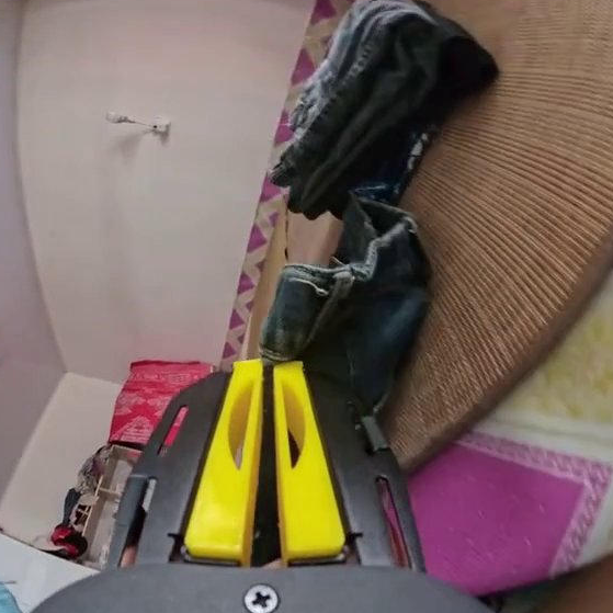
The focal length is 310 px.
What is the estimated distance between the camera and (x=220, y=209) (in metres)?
2.102

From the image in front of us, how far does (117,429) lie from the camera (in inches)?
95.73

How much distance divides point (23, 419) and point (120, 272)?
6.278 feet

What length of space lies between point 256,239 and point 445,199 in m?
2.000

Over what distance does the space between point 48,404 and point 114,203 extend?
2.412 meters

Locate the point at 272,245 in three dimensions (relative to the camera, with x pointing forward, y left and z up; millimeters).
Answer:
(2044, 218, 404)

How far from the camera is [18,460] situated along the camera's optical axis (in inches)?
81.66

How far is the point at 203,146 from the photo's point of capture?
182.7 cm

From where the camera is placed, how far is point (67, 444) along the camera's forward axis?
2.394m

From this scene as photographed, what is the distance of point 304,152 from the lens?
0.450 metres

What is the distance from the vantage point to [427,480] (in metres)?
0.238

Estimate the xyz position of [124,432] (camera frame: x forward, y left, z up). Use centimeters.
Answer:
(243.0, 169.8, -112.6)

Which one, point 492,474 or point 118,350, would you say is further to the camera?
point 118,350

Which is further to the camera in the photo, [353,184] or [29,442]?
[29,442]

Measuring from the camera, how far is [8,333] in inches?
78.57

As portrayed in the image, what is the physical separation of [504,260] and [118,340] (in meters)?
3.284

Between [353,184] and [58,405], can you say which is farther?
[58,405]
